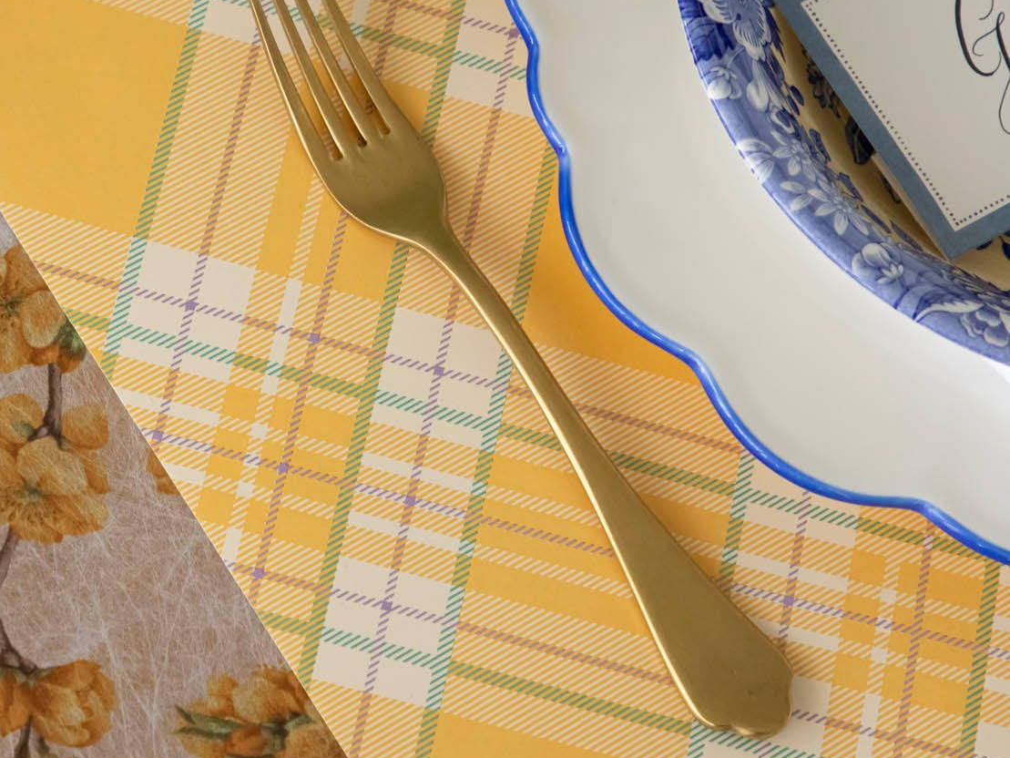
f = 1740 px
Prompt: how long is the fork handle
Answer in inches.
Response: 5.0 inches

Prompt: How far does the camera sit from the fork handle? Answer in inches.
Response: 14.4 inches

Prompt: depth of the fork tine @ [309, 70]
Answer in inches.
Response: 14.7 inches

